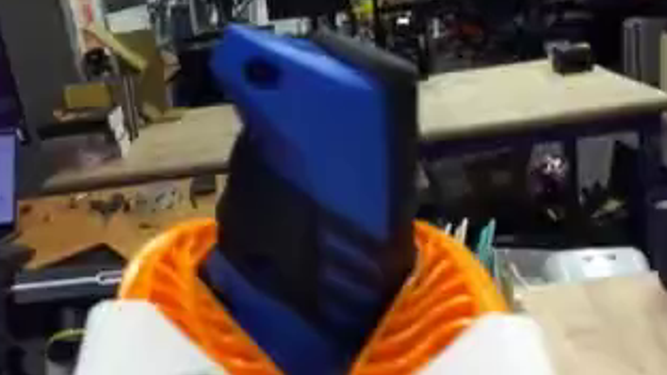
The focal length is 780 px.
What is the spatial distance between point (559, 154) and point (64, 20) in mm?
2431

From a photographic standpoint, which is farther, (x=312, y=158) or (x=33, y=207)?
(x=33, y=207)

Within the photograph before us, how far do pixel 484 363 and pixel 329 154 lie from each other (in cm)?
5.3

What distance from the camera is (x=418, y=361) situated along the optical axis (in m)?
0.153

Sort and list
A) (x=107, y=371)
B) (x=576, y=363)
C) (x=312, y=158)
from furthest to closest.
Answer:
(x=576, y=363)
(x=312, y=158)
(x=107, y=371)

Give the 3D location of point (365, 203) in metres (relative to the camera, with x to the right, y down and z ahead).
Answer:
(0.007, 0.003, 0.166)

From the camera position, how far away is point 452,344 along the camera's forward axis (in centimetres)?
15.0

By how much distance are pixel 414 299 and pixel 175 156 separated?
2.666m

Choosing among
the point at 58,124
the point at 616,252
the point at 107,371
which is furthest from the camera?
the point at 58,124

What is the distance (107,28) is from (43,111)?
714 mm

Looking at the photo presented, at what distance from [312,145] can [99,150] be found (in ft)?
9.334

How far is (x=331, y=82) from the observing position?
0.162 metres

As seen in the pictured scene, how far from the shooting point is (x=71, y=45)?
380.7 cm

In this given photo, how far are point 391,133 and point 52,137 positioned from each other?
9.387 feet

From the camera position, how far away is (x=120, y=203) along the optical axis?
2116 mm

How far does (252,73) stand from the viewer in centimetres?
16.5

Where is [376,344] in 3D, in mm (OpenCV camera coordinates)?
(8, 32, 159)

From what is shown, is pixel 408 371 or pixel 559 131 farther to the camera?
pixel 559 131

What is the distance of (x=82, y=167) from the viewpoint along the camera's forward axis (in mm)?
2830

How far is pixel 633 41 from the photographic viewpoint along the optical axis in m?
4.760

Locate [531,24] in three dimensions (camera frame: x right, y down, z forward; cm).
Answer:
(140.9, -116.8, 563.9)

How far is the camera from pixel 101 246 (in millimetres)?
1770

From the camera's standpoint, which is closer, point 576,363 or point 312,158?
point 312,158
